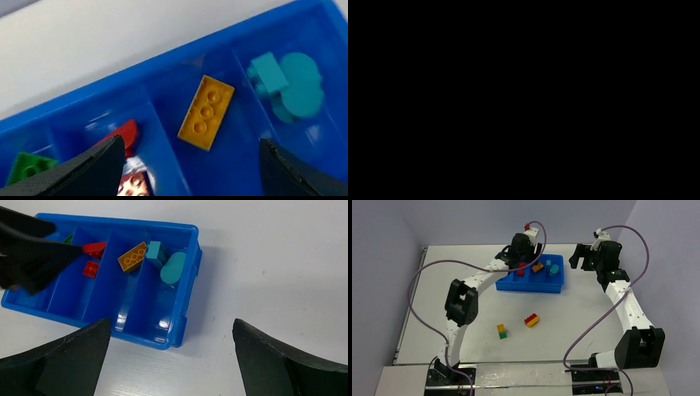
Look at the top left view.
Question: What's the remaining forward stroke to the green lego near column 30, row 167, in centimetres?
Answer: 4.7cm along the approach axis.

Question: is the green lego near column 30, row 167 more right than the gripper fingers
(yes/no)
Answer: no

